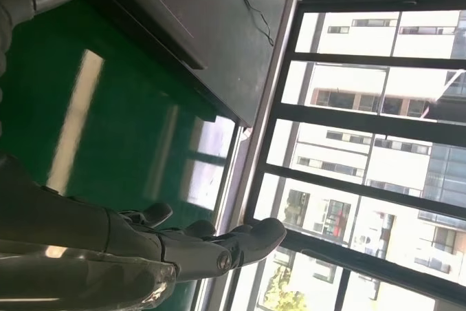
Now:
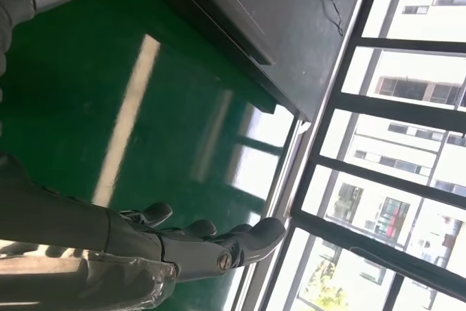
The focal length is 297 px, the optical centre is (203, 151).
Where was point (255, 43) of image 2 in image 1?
[184, 47]
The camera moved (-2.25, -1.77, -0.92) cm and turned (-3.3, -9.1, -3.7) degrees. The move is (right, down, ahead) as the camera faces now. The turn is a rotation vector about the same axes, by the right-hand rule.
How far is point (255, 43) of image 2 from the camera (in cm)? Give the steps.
Same point in image 1: (184, 47)
Lens distortion: small
Without the rotation = (184, 47) rotated by (3.3, 9.1, 3.7) degrees = (239, 27)
Shift in x = 239 - 255 = -16 px
Pixels from centre = 239 - 203 = 36 px
Depth = (focal length · move right - pixels from centre · move ahead) / shift = (297 · (-2.25) - 36 · (-0.92)) / (-16) = (-668.25 - (-33.12)) / (-16) = -635.13 / (-16) = 39.7 cm
